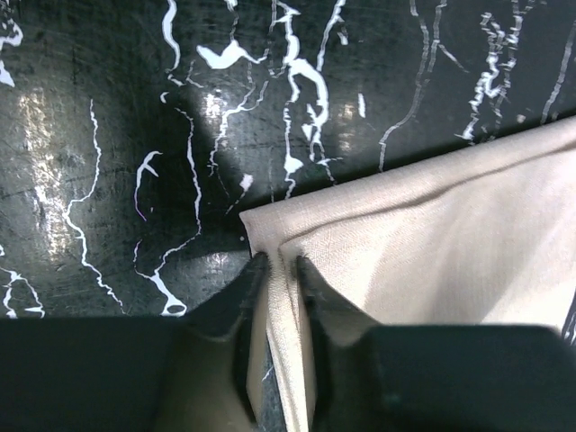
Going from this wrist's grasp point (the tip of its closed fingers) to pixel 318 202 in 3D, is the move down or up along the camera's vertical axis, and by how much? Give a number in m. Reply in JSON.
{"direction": "up", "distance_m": 0.027}

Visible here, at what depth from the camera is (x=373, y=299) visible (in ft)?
0.616

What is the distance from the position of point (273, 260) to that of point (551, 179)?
0.171 metres

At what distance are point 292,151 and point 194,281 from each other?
2.79 inches

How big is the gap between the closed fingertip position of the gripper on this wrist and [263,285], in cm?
4.4

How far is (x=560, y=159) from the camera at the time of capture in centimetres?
19.7

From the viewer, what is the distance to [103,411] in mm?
29

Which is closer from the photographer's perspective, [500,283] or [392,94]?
[392,94]

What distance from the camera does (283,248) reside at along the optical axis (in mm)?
151

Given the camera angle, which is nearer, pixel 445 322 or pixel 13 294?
pixel 13 294

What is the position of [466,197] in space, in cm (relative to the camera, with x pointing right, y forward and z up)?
(9.3, 18.2, 1.1)

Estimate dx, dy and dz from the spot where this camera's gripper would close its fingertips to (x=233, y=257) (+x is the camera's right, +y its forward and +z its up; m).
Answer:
(-0.023, 0.008, 0.002)

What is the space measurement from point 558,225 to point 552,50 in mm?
107

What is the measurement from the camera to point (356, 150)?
159mm

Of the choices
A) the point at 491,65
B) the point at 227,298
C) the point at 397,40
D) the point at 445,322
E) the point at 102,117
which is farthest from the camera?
the point at 445,322

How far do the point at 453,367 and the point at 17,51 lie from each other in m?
0.135

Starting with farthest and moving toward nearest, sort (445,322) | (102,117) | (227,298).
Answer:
(445,322), (102,117), (227,298)

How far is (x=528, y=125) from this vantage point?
19.3 centimetres

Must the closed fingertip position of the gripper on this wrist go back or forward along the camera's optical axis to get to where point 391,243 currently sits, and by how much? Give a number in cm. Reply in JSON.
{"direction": "forward", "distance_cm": 2.6}

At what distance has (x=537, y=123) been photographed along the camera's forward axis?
0.195 m

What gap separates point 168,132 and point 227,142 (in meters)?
0.022

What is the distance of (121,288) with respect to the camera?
0.143 meters

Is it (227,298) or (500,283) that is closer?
(227,298)

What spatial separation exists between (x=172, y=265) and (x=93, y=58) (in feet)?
0.265

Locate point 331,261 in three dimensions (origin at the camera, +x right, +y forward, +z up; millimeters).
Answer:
(20, 164, -20)

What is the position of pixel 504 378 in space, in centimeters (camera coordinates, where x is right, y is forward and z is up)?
(1.9, 3.1, -1.4)

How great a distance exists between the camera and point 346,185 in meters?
0.161
